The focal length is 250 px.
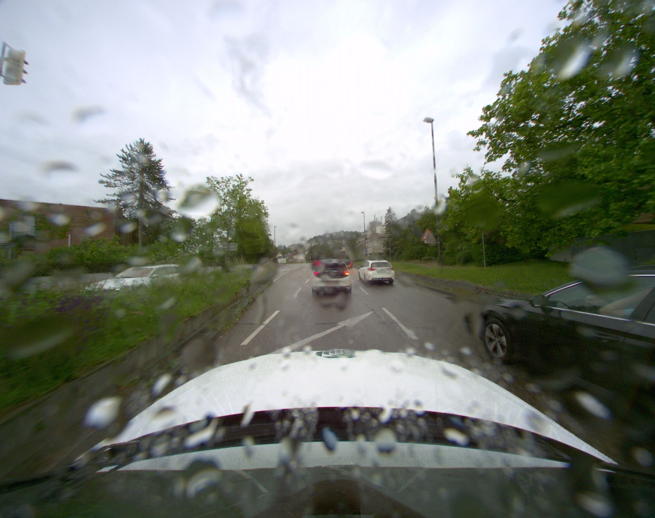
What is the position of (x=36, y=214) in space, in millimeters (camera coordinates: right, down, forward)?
(-35114, -4986, 29053)

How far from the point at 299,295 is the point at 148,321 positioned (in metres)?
7.08

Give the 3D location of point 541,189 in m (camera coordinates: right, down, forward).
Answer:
(9.26, -2.98, 10.85)

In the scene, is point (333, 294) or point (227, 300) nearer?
point (227, 300)

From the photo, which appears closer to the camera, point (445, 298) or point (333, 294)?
point (445, 298)

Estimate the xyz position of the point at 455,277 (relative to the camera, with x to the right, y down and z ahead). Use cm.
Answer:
(579, 92, 1152)

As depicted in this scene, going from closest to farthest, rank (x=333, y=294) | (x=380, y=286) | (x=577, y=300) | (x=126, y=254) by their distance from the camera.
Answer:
1. (x=577, y=300)
2. (x=333, y=294)
3. (x=380, y=286)
4. (x=126, y=254)

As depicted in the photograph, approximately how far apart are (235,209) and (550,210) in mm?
38842

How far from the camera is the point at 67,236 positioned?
3016 cm

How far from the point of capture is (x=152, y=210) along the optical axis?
111 ft

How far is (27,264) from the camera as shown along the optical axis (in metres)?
2.35

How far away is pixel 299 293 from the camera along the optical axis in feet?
36.3

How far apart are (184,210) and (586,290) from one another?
45130 mm

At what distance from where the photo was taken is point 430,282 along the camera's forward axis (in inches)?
516

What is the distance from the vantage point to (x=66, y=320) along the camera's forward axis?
228cm

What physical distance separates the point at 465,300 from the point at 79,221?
43320 millimetres

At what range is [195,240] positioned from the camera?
44132 millimetres

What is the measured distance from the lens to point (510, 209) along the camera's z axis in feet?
37.6

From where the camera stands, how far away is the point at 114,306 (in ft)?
11.3

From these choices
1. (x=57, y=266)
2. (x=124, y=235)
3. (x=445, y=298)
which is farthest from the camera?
(x=124, y=235)

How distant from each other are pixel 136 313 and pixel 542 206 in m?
13.0

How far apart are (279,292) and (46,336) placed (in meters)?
9.52

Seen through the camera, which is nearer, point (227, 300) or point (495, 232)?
point (227, 300)
